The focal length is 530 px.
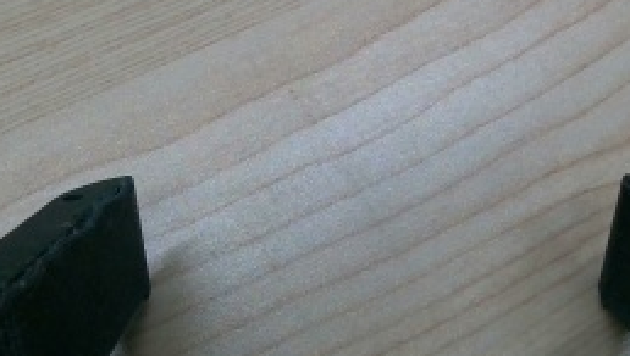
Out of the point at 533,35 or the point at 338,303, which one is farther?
the point at 533,35

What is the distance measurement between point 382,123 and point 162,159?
0.151 ft

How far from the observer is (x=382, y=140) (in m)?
0.111

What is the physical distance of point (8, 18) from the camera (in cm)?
12.7

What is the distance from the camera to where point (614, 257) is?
0.083 m

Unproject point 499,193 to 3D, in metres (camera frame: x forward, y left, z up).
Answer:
(0.104, -0.037, -0.003)

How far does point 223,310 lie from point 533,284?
5.7 centimetres

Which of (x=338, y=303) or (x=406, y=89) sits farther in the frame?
(x=406, y=89)

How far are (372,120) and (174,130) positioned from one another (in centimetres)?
4.1

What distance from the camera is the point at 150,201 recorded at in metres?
0.105

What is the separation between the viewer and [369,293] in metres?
0.096

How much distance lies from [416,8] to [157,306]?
8.8 cm

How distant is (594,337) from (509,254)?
0.068 feet

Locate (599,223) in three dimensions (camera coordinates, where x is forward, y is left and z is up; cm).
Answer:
(10.1, -5.6, -0.9)

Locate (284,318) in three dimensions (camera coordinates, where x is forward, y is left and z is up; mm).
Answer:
(94, 5, -25)

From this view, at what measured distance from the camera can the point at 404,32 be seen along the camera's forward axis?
124 millimetres

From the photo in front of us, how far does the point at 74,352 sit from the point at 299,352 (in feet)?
0.121

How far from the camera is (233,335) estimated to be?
0.092 metres

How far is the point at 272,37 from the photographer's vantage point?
0.123 m

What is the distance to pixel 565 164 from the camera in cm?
10.7

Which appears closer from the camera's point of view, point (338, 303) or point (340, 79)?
point (338, 303)
